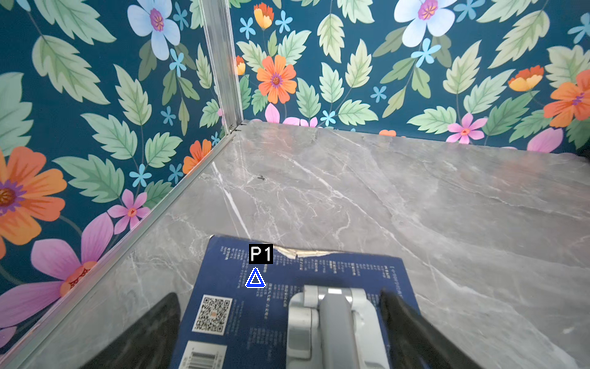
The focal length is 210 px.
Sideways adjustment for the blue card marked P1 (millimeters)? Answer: left by 23
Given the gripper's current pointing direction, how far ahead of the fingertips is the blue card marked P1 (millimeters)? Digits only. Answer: 67
